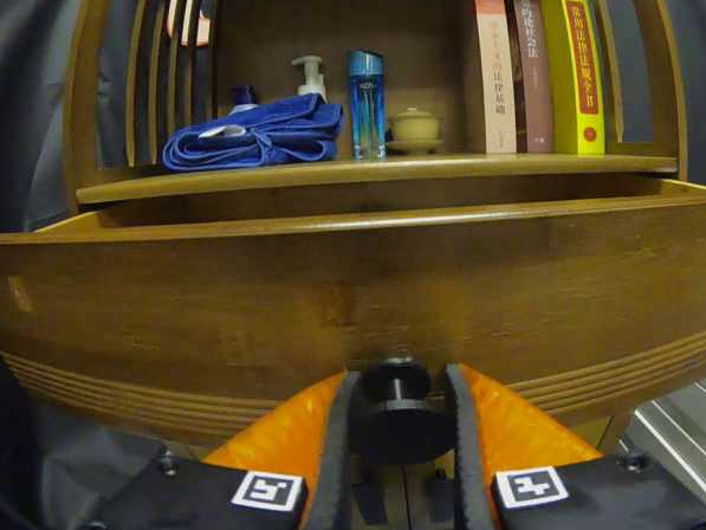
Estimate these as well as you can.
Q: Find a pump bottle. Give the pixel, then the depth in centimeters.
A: <310, 76>, 54 centimetres
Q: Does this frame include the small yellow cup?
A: Yes
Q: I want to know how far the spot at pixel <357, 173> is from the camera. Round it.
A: About 27 centimetres
